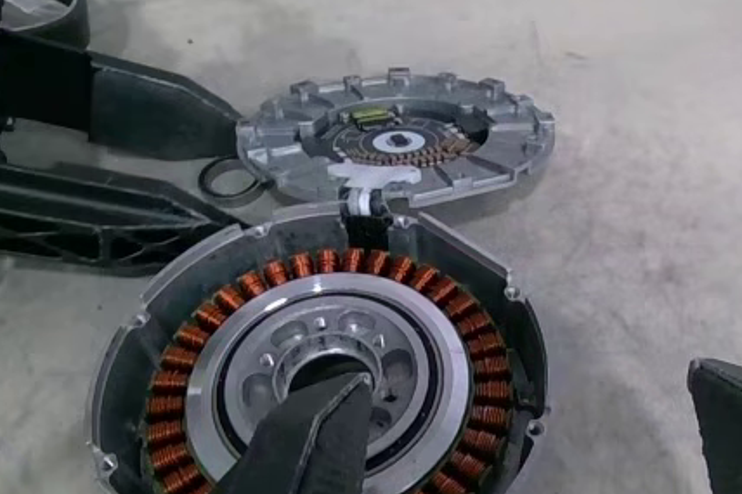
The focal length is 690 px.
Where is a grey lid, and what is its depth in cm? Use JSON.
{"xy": [434, 139], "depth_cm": 20.6}
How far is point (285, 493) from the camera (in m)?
0.069
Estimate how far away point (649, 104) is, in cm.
23.3
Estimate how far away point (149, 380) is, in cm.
14.7
